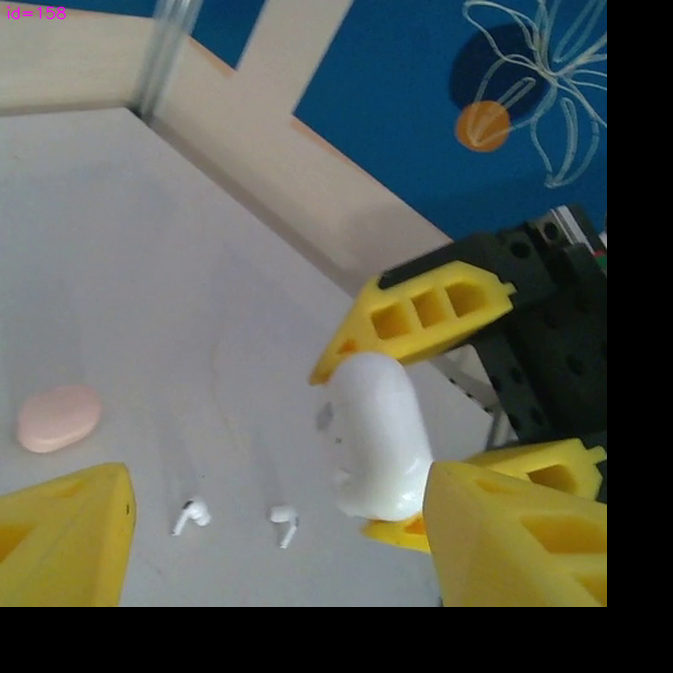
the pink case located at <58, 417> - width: 1.6 inches
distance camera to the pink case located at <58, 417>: 14.0 inches
